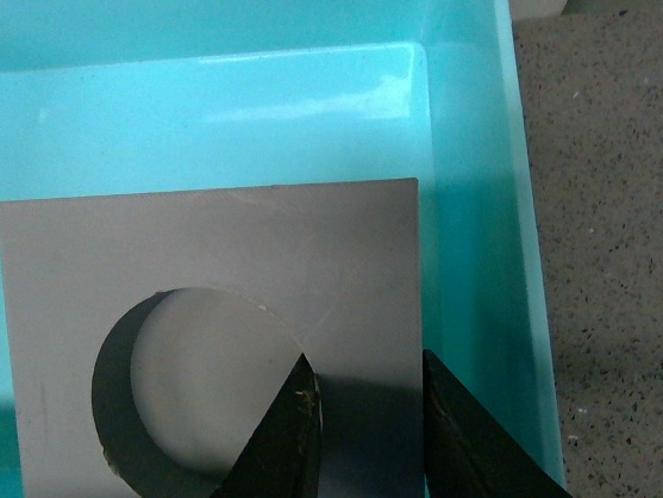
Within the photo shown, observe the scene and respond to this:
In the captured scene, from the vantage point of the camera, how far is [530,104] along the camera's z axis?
9.47 inches

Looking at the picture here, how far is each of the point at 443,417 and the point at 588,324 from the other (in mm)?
159

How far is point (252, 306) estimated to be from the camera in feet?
0.33

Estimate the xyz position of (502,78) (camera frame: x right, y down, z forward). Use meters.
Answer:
(0.047, -0.047, 0.131)

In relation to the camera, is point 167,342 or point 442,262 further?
point 442,262

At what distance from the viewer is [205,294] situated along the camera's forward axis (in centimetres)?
10.1

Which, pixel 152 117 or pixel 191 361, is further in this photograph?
pixel 152 117

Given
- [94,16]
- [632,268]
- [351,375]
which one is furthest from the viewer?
[94,16]

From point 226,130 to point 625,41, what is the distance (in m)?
0.21

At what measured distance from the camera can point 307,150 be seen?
243mm

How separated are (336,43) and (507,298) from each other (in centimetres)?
18.3

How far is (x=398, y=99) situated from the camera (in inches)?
9.68

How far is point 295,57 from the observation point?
0.848ft

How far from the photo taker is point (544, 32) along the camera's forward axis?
9.92 inches

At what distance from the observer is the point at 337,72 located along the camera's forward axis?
0.832 ft

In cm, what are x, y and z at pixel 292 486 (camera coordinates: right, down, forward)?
(-0.5, 3.2, 6.3)

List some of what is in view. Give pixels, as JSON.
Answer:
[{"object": "box wall", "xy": [469, 204]}]
